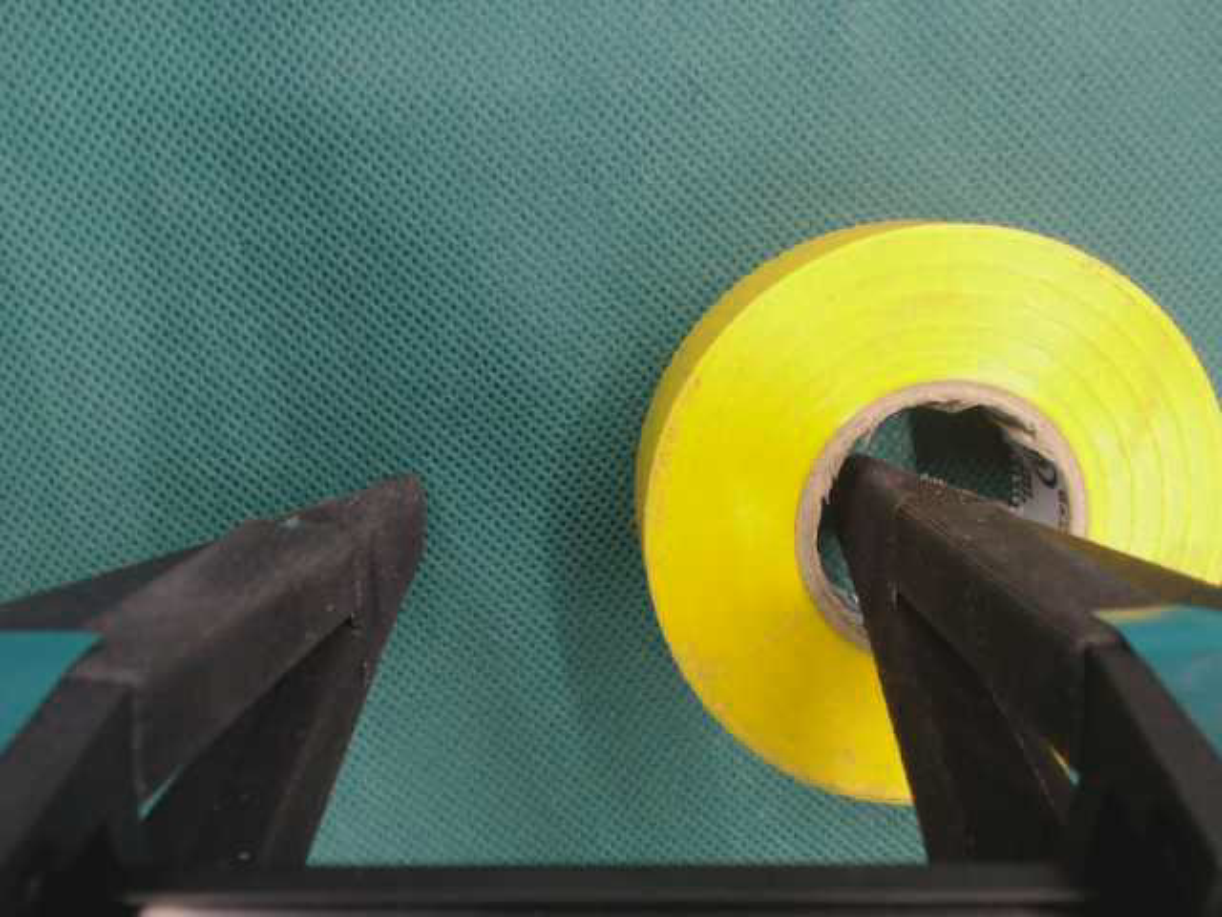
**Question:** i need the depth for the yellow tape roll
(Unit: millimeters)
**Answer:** approximately 138mm

